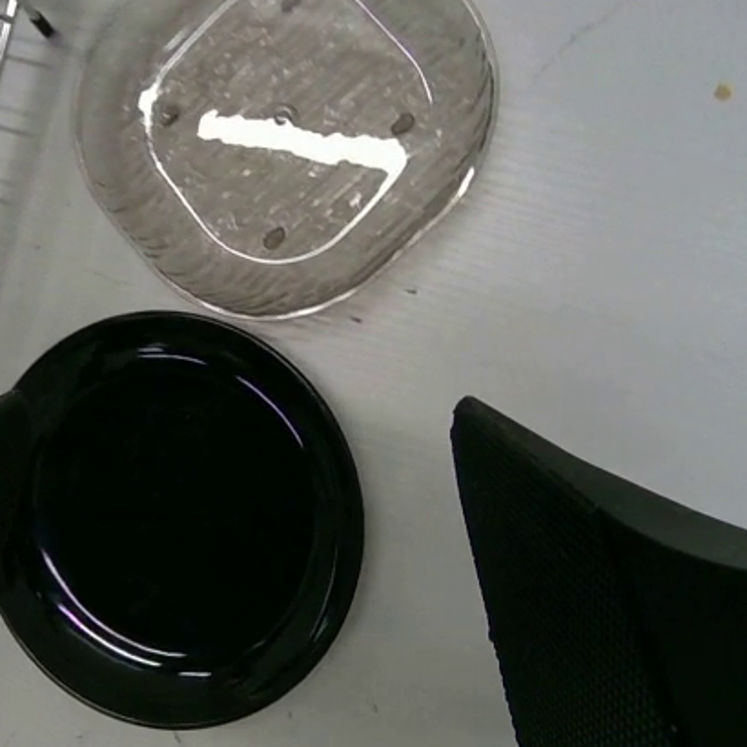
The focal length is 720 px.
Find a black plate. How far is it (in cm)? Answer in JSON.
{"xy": [179, 573], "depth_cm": 26.4}
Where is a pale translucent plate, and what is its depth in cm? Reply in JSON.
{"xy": [288, 95], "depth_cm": 27.1}
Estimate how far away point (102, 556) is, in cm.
27.0
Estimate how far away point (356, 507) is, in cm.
24.3
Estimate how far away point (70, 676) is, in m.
0.266
